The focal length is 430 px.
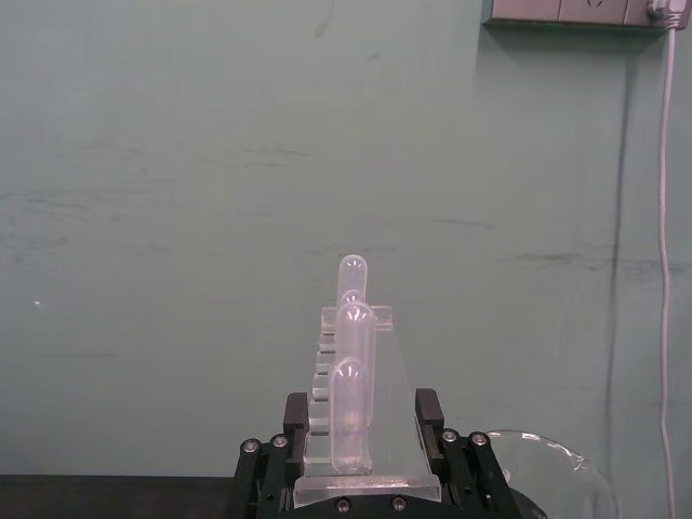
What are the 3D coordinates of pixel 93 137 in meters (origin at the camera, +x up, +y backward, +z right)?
(0.162, -0.557, -0.331)

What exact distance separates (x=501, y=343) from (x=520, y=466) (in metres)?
0.374

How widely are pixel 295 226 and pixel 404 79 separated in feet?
0.798

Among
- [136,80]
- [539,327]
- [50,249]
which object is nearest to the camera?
[136,80]

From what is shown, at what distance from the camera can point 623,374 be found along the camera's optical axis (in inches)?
27.95

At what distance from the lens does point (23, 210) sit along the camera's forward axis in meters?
0.584

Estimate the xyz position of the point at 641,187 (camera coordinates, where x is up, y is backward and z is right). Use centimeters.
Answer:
(10.6, -61.3, 43.2)

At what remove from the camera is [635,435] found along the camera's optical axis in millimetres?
752

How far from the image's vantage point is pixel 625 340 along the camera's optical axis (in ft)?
2.259

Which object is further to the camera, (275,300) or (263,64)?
(275,300)

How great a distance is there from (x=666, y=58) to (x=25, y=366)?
1.026m

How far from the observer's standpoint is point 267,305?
634 millimetres

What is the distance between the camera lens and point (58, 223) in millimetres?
590

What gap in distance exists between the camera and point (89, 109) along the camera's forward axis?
546mm

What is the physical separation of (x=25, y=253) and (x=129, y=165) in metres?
0.206

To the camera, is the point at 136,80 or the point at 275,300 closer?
the point at 136,80

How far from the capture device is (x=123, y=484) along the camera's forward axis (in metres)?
0.384
